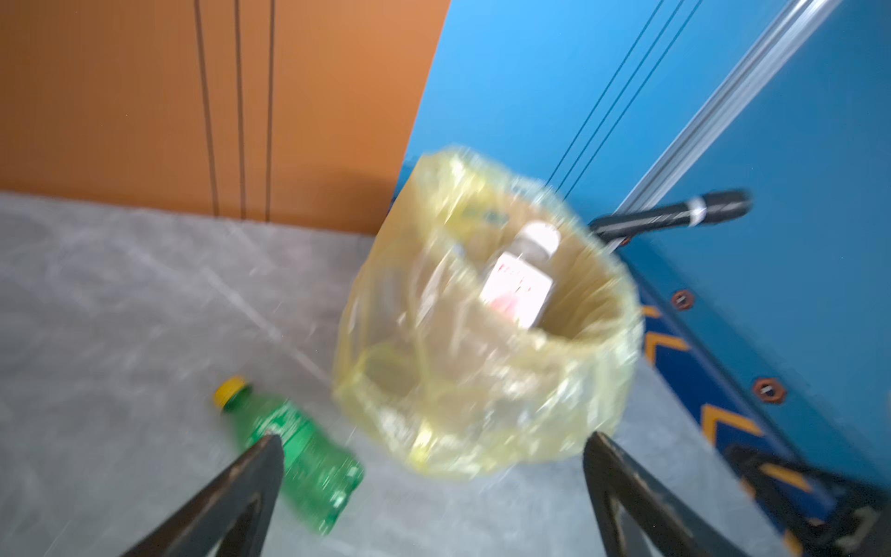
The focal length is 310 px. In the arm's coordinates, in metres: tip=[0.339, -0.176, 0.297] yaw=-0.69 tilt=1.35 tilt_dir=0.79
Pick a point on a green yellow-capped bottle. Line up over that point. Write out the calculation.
Green yellow-capped bottle: pixel (323, 470)
Going straight down, the gripper lands: below the picture
Gap right in the picture ≈ -0.014 m
Gap up in the picture ≈ 0.067 m
Picture right, in the arm's axes = (cos(yaw), sin(yaw)) = (cos(-0.69), sin(-0.69)) = (0.771, -0.637)
Picture up, in the arm's axes = (-sin(yaw), cos(yaw)) = (0.637, 0.771)
Move = gap right × picture right + gap up × picture up = -0.014 × (0.771, -0.637) + 0.067 × (0.637, 0.771) = (0.032, 0.061) m
Goal = tip + move = (0.339, -0.176) + (0.032, 0.061) = (0.371, -0.115) m
Length of the move = √(0.032² + 0.061²) = 0.069 m
Lined up to begin with (within 0.02 m)? 0.069 ≥ 0.02, so no
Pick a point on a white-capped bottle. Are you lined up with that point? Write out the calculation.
White-capped bottle: pixel (518, 287)
Going straight down, the gripper lands: below the picture
Gap right in the picture ≈ 0.106 m
Gap up in the picture ≈ 0.168 m
Picture right, in the arm's axes = (cos(yaw), sin(yaw)) = (cos(-0.69), sin(-0.69)) = (0.771, -0.637)
Picture up, in the arm's axes = (-sin(yaw), cos(yaw)) = (0.637, 0.771)
Move = gap right × picture right + gap up × picture up = 0.106 × (0.771, -0.637) + 0.168 × (0.637, 0.771) = (0.189, 0.062) m
Goal = tip + move = (0.339, -0.176) + (0.189, 0.062) = (0.528, -0.114) m
Length of the move = √(0.189² + 0.062²) = 0.199 m
Lined up (within 0.02 m)? 0.199 ≥ 0.02, so no
